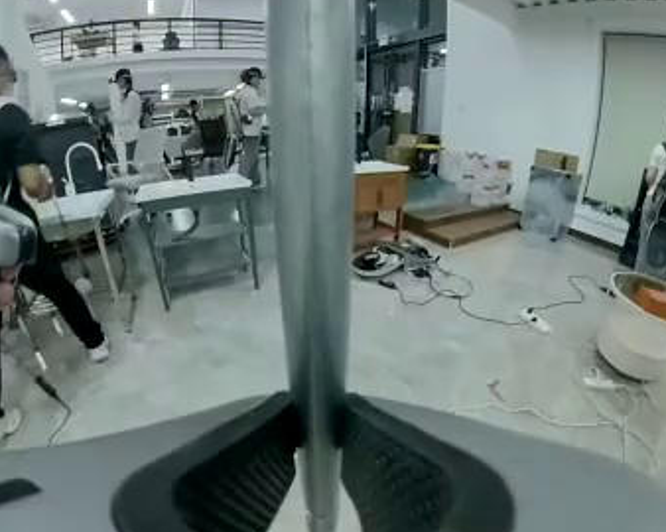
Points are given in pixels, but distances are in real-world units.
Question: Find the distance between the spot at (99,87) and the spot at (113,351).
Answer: 756.3 centimeters.

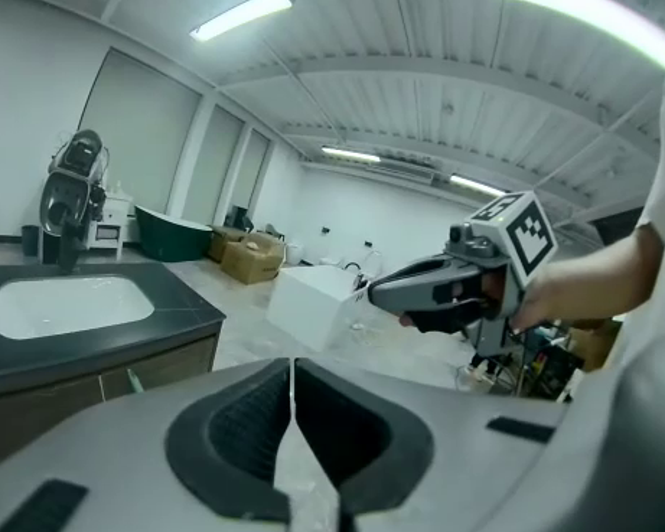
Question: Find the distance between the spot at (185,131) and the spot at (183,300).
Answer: 319.0 centimeters.

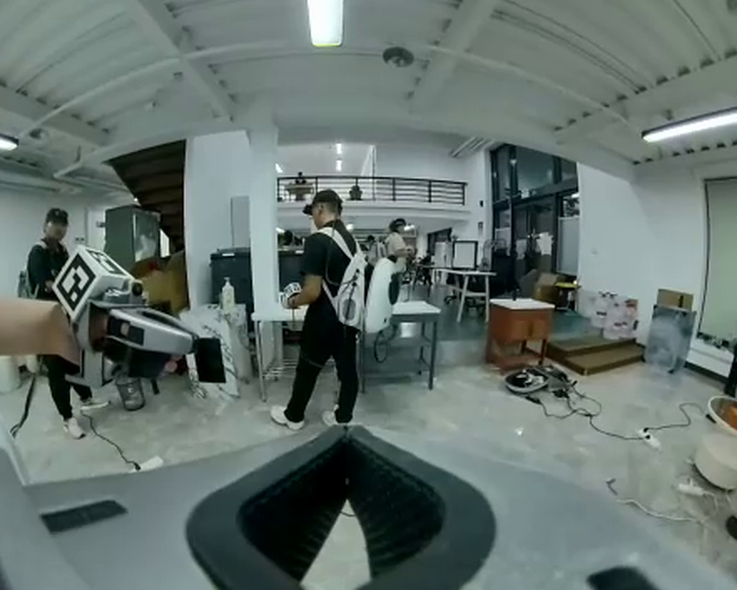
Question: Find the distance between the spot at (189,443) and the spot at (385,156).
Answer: 926.8 centimeters.

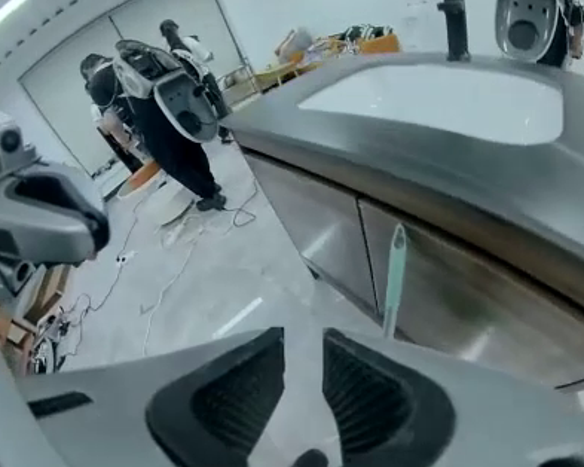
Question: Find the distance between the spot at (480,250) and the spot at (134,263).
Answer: 214.5 centimeters.

